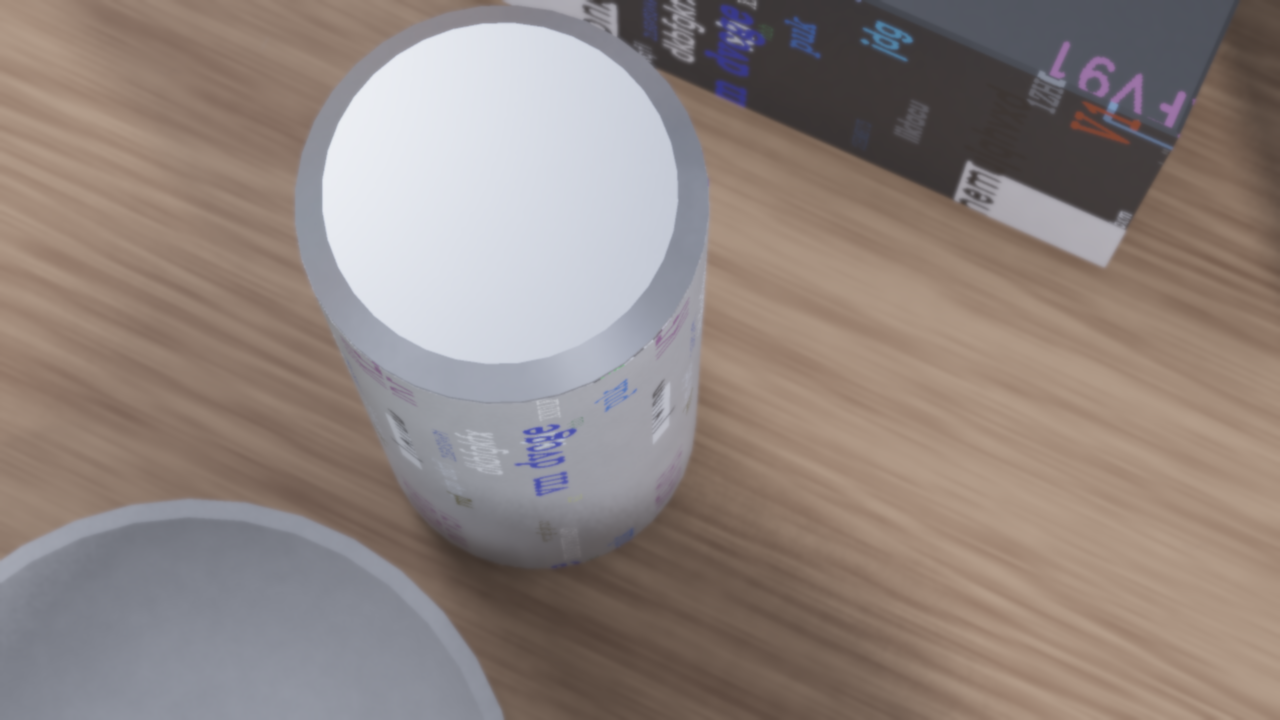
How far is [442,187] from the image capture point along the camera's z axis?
1.183 feet

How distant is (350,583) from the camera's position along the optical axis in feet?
1.524

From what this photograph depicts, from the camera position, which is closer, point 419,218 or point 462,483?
point 419,218

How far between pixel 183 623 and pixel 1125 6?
18.4 centimetres

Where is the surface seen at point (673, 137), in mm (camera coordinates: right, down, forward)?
(4, -28, 363)

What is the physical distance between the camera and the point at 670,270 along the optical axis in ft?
1.178

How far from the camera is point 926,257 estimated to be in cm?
49.7

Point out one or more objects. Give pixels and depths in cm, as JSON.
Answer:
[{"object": "can", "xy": [514, 275], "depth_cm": 35.8}]

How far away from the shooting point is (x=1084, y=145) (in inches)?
17.56

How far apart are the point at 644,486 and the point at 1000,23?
0.296 feet

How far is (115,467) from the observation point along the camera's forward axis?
48.9 cm

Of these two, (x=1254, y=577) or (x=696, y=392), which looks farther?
(x=1254, y=577)

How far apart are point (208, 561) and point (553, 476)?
0.088 metres

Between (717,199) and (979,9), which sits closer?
(979,9)

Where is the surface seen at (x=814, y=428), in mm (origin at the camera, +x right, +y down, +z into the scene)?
(30, 12, 490)

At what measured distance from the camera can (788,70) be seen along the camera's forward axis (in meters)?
0.475

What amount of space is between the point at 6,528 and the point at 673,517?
0.373ft

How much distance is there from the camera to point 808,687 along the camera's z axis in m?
0.479
